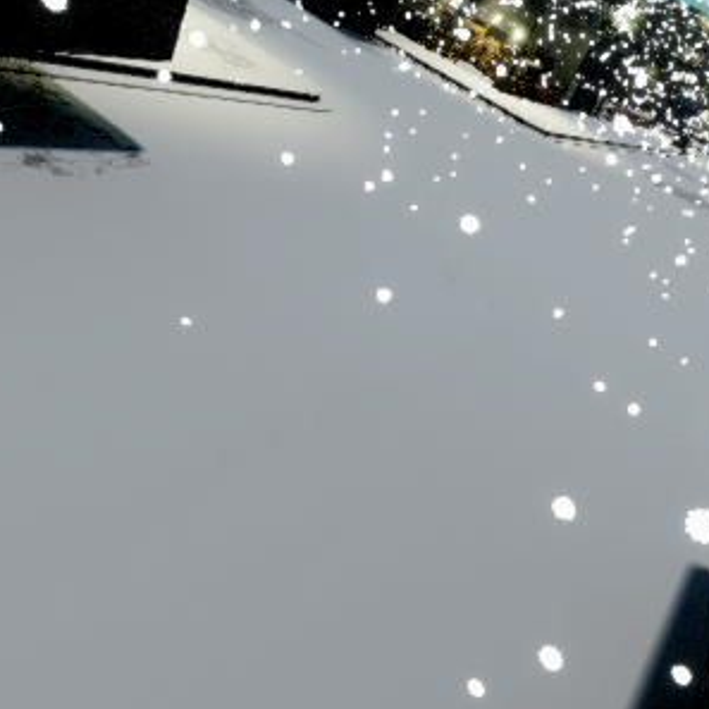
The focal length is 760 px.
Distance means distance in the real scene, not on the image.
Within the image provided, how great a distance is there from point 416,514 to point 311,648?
1912mm

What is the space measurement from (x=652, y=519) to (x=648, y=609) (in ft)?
5.42

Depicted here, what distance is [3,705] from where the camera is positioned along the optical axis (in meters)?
4.36

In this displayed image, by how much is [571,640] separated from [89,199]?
24.1ft

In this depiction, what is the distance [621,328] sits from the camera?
552 inches

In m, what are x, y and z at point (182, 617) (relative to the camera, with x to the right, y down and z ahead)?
(-1.07, 1.66, 5.20)

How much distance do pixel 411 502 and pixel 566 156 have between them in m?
26.2

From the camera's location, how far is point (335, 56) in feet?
87.0

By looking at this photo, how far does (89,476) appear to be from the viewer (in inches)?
232

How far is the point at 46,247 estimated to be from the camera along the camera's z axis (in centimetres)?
830

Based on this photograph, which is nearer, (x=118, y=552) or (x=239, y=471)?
(x=118, y=552)

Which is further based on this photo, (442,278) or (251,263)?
(442,278)

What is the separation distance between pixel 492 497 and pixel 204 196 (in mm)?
6154

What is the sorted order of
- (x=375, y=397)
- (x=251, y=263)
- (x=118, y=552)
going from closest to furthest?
(x=118, y=552), (x=375, y=397), (x=251, y=263)

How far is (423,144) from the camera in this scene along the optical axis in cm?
2036

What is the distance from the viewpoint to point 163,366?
7357mm

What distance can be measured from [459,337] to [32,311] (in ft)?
18.1

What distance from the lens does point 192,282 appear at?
29.2 feet

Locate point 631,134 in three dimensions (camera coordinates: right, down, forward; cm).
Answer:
(1940, -1542, 5050)

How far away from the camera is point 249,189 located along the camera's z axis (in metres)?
12.1

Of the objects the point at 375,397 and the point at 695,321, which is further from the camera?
the point at 695,321

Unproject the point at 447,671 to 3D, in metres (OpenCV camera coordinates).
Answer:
(0.70, 2.25, 5.64)

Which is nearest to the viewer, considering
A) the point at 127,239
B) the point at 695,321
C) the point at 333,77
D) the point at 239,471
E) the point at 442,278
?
the point at 239,471
